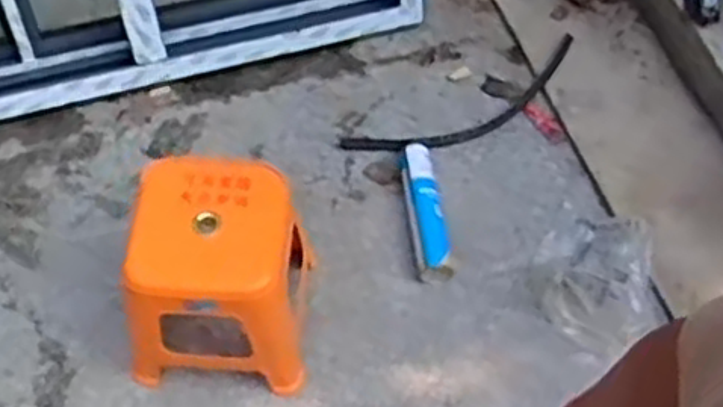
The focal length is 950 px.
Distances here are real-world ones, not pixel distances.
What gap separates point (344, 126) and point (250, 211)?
0.519 m

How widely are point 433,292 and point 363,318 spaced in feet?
0.451

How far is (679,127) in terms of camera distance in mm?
1979

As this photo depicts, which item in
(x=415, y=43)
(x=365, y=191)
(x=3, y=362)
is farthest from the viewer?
(x=415, y=43)

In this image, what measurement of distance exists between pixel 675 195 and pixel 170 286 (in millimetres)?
1031

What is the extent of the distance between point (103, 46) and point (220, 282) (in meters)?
0.741

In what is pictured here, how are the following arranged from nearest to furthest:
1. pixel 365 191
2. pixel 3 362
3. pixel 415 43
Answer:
pixel 3 362 → pixel 365 191 → pixel 415 43

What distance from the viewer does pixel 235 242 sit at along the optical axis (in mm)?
1533

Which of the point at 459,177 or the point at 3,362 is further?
the point at 459,177

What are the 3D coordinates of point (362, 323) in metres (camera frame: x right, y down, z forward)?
(0.001, 0.219, 1.750)

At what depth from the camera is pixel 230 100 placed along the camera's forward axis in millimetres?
2048

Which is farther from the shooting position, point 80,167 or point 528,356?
point 80,167

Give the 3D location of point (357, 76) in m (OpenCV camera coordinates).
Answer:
(-0.008, -0.279, 2.091)

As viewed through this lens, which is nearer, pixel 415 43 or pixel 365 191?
pixel 365 191

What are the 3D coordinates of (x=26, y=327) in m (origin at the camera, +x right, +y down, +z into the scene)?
(-0.612, 0.226, 1.749)

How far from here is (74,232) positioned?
6.029 feet

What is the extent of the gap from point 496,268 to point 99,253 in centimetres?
75.9

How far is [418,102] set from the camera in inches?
80.12

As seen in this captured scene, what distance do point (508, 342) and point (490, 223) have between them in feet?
0.829

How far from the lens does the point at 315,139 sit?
198.5 centimetres

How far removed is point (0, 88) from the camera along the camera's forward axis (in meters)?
1.981

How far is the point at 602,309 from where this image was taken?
175.8cm

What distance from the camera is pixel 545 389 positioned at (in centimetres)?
170.2
